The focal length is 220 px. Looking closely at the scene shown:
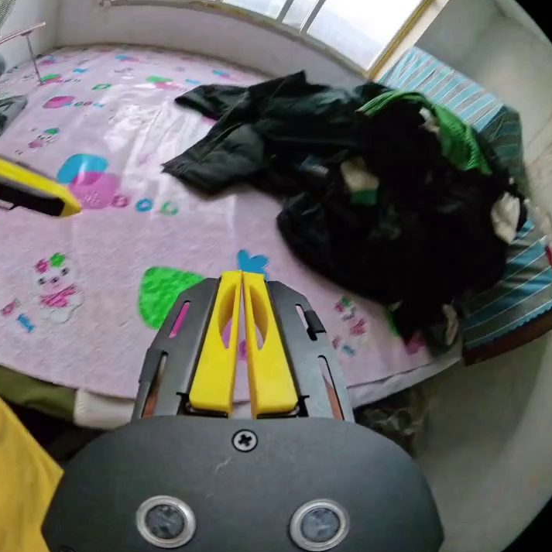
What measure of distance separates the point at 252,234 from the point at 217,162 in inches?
10.39

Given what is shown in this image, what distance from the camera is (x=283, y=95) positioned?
2.339 ft

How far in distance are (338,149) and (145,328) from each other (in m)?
0.76

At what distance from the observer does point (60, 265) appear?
1.070 ft

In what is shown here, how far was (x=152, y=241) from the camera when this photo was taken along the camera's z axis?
0.46 meters

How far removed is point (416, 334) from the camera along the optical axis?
82.1cm

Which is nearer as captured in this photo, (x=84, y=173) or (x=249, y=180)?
(x=84, y=173)

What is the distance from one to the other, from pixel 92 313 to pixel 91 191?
350 millimetres

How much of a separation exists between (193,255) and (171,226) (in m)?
0.10

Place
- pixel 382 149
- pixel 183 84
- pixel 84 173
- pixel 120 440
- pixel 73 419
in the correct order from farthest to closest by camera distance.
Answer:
pixel 183 84 → pixel 382 149 → pixel 84 173 → pixel 73 419 → pixel 120 440

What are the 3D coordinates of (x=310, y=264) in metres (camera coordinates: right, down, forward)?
(0.107, -0.035, 0.667)

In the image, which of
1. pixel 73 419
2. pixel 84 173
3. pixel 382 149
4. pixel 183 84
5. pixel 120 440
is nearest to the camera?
pixel 120 440

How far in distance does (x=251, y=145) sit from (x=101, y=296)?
660 millimetres

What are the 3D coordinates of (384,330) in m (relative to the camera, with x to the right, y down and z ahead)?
(0.387, 0.190, 0.716)

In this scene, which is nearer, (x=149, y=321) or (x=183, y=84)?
(x=149, y=321)

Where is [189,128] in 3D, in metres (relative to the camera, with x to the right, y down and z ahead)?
(-0.330, -0.598, 0.714)

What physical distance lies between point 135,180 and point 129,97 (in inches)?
25.37

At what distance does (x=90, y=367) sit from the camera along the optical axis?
0.29 metres

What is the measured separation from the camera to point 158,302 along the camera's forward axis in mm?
405

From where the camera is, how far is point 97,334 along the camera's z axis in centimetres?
31.9

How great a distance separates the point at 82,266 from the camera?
35.4 centimetres

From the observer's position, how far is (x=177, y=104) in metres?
0.77

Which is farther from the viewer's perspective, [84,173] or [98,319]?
[84,173]
